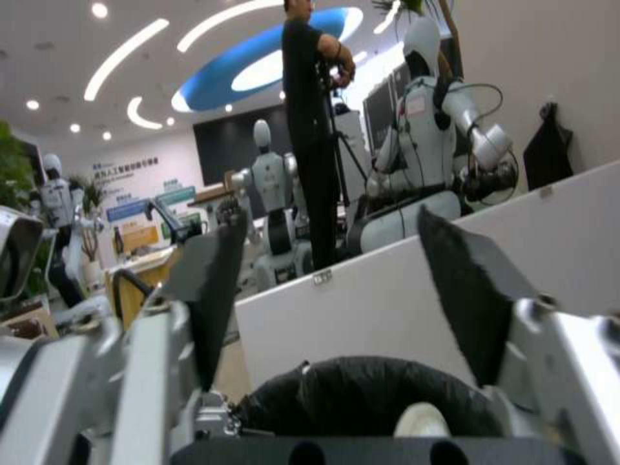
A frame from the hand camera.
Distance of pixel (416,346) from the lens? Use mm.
820 millimetres
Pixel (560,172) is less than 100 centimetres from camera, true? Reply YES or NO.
NO
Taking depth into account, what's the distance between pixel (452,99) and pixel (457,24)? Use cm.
122.5 centimetres
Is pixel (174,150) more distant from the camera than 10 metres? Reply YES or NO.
NO
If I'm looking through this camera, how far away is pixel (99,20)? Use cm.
374.5 centimetres
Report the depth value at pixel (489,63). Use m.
2.023 metres
